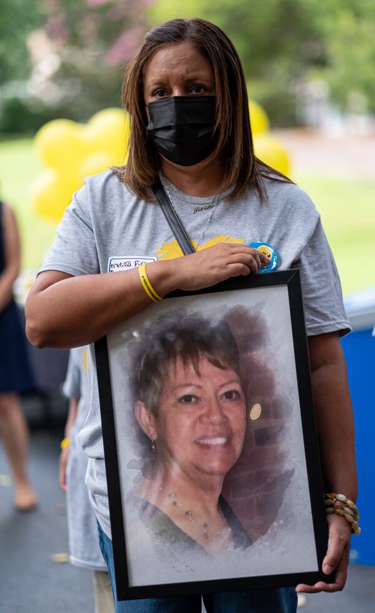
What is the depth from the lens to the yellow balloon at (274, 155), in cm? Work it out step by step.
Opposite edges: (254, 138), (291, 166)
Physical size parallel to the image plane ≈ 30.9 cm
Apparent size = √((291 − 254)² + (166 − 138)²) = 46 px
Focal length ≈ 770 px
Distance = focal length × physical size ÷ apparent size = 770 × 30.9 ÷ 46 = 517.2 cm
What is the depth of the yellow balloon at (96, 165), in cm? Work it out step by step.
Opposite edges: (80, 173), (114, 158)
Physical size parallel to the image plane ≈ 25.3 cm
Apparent size = √((114 − 80)² + (173 − 158)²) = 37 px
Distance = focal length × physical size ÷ apparent size = 770 × 25.3 ÷ 37 = 526.5 cm
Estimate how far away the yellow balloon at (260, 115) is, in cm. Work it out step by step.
Opposite edges: (252, 100), (256, 135)
Physical size parallel to the image plane ≈ 25.2 cm
Apparent size = √((256 − 252)² + (135 − 100)²) = 35 px
Distance = focal length × physical size ÷ apparent size = 770 × 25.2 ÷ 35 = 554.4 cm
